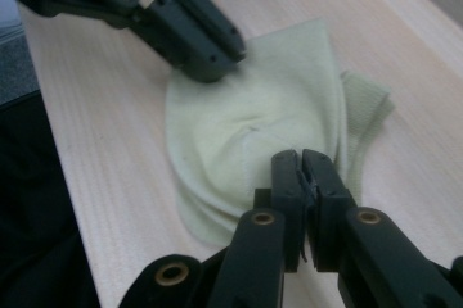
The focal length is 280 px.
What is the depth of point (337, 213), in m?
0.07
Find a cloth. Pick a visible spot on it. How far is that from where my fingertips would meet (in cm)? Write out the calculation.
Where the fingertips would meet: pixel (294, 170), depth: about 11.2 cm
Cloth: pixel (277, 107), depth: about 11.4 cm
Forward = object depth - fingertip depth = 11.4 - 11.2 = 0.2 cm
Right of the fingertips: about -0.7 cm
Down from the fingertips: about -2.6 cm
Total distance = sqrt(forward^2 + right^2 + down^2) = sqrt(0.2^2 + (-0.7)^2 + (-2.6)^2) = 2.7 cm
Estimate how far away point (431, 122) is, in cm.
13.2
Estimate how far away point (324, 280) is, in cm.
10.9
